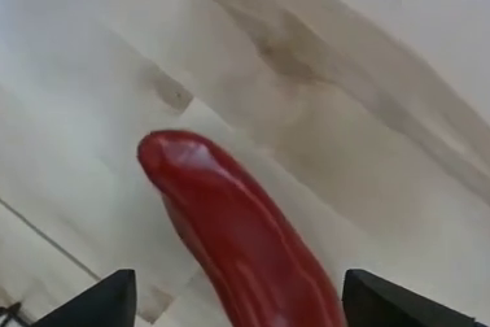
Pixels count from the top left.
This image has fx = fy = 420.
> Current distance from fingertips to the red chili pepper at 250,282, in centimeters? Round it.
3cm
